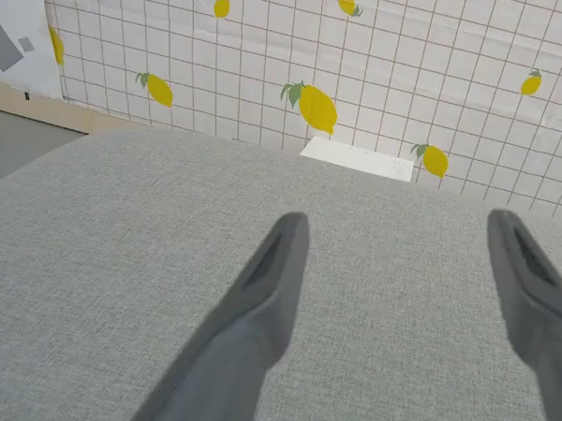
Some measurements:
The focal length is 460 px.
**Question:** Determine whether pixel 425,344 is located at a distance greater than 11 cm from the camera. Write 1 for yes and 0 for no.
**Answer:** 1

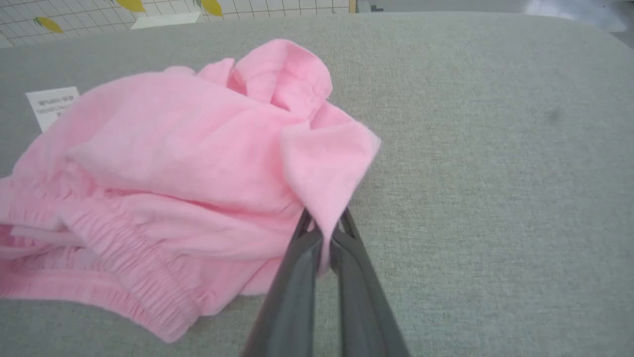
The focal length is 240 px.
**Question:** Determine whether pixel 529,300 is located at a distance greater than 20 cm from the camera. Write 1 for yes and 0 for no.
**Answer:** 0

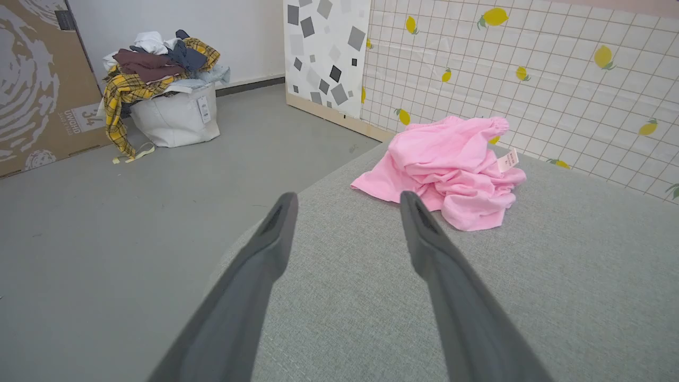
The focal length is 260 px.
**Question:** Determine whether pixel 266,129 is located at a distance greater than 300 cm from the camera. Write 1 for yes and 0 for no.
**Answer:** 0

